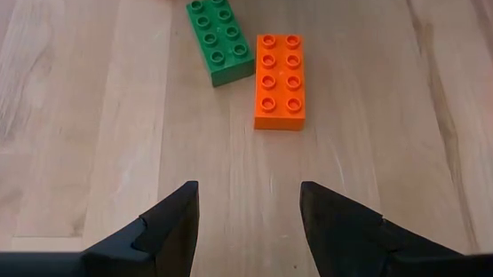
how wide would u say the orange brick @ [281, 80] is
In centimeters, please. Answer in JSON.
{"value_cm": 3.0}

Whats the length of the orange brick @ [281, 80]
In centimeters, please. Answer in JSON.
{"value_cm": 6.6}

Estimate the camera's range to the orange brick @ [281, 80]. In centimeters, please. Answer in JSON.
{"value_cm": 18.7}

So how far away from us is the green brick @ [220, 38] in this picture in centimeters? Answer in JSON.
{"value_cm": 20.1}

